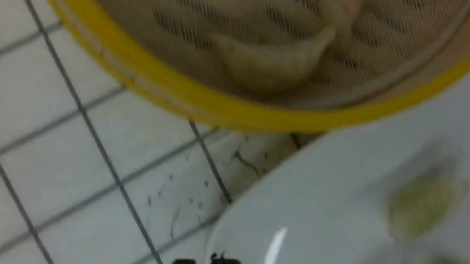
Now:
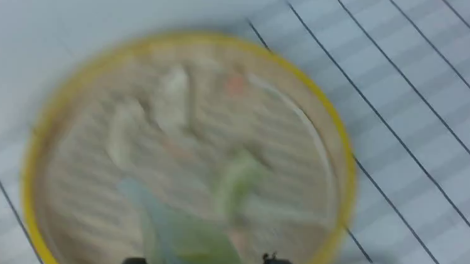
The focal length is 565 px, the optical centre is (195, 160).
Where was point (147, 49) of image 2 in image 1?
out of view
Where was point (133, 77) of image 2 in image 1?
out of view
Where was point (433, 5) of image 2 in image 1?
out of view
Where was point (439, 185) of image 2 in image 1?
out of view
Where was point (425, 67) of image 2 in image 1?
out of view
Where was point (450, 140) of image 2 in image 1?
out of view
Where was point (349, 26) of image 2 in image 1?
out of view
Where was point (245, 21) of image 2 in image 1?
out of view
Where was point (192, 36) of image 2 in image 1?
out of view
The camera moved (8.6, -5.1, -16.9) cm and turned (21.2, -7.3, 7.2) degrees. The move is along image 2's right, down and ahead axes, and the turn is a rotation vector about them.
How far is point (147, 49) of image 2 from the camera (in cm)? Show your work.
Same point in image 1: out of view, so can't triangulate
Depth ≈ 46.2 cm
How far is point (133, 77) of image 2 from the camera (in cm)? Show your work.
Same point in image 1: out of view, so can't triangulate
Depth ≈ 46.0 cm
